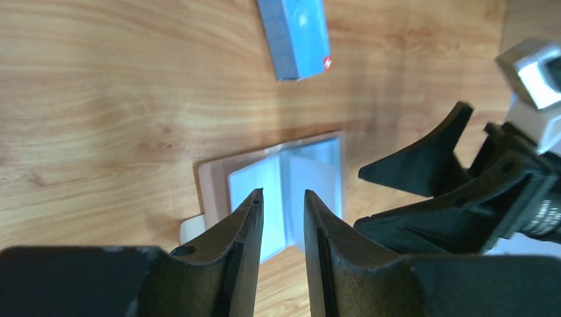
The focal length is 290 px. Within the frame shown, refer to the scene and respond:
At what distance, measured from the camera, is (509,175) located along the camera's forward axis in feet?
0.535

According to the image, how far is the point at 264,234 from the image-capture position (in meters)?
0.266

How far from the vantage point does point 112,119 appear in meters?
0.179

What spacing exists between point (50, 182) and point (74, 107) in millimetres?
47

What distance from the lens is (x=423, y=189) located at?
29.5 centimetres

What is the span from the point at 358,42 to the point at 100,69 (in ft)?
0.775

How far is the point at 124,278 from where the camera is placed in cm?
3.1

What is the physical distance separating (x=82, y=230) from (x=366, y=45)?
301mm

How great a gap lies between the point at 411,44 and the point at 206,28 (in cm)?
26.5

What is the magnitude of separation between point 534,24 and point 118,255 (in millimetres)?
663

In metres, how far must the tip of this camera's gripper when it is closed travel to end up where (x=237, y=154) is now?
0.098

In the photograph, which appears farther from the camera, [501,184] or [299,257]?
[299,257]

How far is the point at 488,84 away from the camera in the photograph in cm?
51.3

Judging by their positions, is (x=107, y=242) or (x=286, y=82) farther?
(x=286, y=82)

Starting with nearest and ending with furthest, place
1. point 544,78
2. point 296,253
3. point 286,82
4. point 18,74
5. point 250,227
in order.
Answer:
point 250,227, point 18,74, point 544,78, point 286,82, point 296,253

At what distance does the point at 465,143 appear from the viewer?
1.621 feet

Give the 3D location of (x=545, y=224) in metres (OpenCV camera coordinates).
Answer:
(0.186, 0.045, 0.202)

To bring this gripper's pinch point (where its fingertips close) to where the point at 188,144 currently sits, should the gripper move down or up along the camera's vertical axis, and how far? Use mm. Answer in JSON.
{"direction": "up", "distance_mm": 30}

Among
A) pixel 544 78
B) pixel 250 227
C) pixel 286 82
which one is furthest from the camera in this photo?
pixel 286 82

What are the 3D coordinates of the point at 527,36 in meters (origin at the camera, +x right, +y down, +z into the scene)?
(0.412, -0.213, 0.481)

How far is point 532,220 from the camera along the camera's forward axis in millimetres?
202

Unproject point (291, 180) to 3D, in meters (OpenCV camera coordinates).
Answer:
(0.005, 0.018, 0.267)

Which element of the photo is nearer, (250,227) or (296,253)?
(250,227)

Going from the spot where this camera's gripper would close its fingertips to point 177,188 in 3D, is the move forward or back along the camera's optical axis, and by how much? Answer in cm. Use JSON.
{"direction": "forward", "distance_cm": 6.2}

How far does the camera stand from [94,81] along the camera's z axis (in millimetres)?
170

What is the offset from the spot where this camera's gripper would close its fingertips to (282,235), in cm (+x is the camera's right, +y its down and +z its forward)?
(-0.2, 5.5, 13.0)

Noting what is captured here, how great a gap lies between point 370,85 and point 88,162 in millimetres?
274
